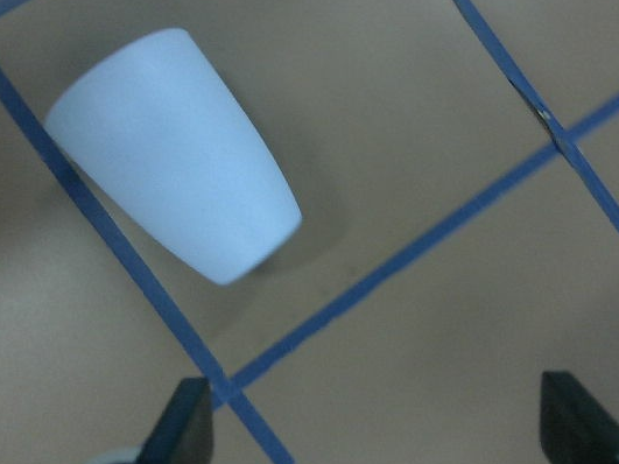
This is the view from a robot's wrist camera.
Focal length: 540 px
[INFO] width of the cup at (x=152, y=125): 3 inches
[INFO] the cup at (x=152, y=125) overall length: 4 inches
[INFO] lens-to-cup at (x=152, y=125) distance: 9 inches
